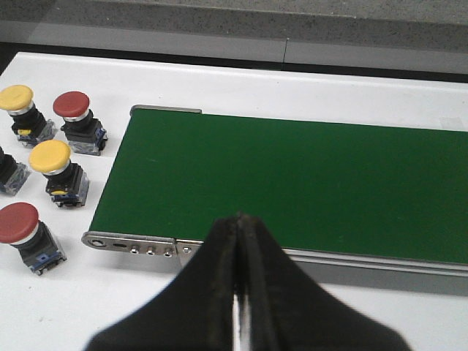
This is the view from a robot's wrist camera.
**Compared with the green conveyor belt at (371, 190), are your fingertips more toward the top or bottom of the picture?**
Bottom

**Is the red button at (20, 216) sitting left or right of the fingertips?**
Left

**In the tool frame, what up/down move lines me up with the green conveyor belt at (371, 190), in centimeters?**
7.3 cm down

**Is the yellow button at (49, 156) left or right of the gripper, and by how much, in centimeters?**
17.3 cm to the left

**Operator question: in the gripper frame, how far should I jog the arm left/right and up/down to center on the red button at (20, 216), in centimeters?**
18.0 cm to the left, then 8.1 cm down

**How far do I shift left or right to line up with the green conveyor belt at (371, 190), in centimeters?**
13.1 cm to the right

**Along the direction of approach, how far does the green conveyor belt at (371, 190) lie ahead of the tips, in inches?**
About 8.2 in

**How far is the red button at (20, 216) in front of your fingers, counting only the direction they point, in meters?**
About 0.179 m

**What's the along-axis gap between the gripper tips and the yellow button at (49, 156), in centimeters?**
About 23.1 cm

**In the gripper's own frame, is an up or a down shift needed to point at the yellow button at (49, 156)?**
Down

